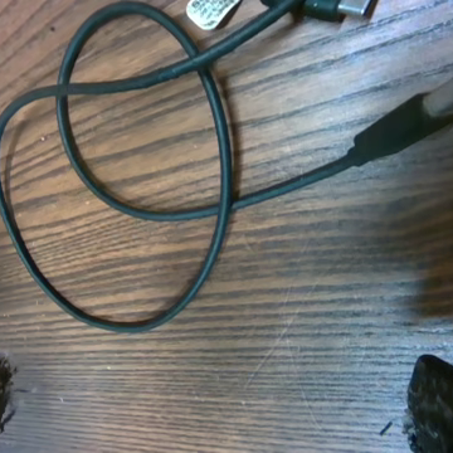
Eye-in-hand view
Q: For alignment with the plug located at column 434, row 108, how should the TCP move sideways and vertically in the tool frame? (in cm)
A: It needs 5.2 cm right and 5.6 cm up.
Q: how far ahead along the gripper direction is the plug located at column 434, row 108
(in cm)
A: Something like 2.6 cm.
